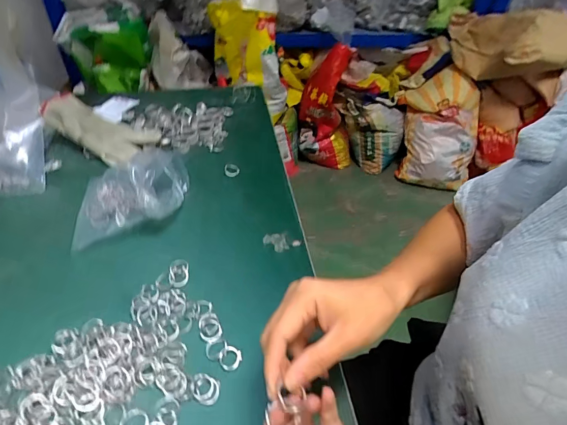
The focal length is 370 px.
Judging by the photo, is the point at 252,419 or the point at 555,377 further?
the point at 252,419

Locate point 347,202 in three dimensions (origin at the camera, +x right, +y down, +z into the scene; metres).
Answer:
(0.302, -0.050, 1.732)

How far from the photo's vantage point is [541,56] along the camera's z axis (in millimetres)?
1291

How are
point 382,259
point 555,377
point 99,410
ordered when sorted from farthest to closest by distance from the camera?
point 382,259, point 99,410, point 555,377

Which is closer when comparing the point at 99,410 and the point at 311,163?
the point at 99,410

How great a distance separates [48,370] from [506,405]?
363mm

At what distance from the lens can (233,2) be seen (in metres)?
1.354

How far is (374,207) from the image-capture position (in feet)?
5.658

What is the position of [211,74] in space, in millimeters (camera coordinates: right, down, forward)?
(-351, -670, 1778)

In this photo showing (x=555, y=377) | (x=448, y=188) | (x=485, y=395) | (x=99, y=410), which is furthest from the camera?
(x=448, y=188)

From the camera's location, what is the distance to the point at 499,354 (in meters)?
0.230

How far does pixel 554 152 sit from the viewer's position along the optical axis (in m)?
0.243

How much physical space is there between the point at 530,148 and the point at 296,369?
0.223 m

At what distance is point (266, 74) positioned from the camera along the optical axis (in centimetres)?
153.5

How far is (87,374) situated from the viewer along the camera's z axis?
31.6 centimetres

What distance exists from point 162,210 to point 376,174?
1585 millimetres

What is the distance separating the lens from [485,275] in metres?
0.262

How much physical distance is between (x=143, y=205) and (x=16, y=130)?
0.301 metres

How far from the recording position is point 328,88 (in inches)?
63.30

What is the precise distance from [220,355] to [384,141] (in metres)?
1.667

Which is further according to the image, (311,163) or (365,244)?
(311,163)

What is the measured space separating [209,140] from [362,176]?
53.20 inches

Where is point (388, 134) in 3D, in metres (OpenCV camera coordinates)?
(0.524, -0.390, 1.825)
